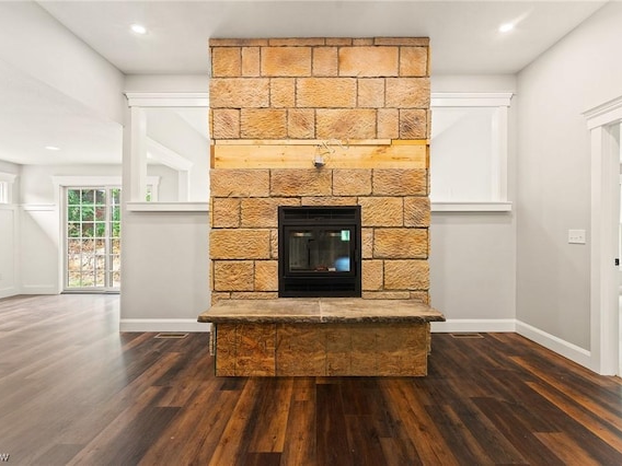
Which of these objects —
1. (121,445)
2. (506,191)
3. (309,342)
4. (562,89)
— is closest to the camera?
(121,445)

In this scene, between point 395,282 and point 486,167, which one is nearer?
point 395,282

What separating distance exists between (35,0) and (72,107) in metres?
0.99

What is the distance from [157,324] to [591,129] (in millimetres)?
4348

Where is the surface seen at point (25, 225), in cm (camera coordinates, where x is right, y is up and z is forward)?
(-526, 13, 638)

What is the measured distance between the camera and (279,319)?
2.50 m

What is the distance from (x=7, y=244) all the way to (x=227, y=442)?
261 inches

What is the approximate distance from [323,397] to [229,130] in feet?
7.40

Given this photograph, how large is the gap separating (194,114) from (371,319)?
383 centimetres

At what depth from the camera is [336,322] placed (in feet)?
8.21

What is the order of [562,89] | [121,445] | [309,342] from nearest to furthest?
[121,445] < [309,342] < [562,89]

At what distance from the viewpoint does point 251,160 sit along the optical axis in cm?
308

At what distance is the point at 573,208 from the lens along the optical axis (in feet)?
10.0

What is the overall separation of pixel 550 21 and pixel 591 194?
1.42 metres

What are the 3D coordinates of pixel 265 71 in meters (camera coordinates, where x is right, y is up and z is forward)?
(-0.40, 1.40, 3.06)

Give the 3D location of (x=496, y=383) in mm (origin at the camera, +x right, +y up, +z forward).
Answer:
(1304, -1060, 2522)

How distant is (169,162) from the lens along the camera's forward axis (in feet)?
17.7

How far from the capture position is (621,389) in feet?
8.03

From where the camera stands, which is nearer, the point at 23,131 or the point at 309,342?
the point at 309,342

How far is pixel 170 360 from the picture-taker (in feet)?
9.57

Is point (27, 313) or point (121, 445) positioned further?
point (27, 313)

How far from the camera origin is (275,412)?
2089 millimetres

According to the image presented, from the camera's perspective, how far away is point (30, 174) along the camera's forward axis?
253 inches
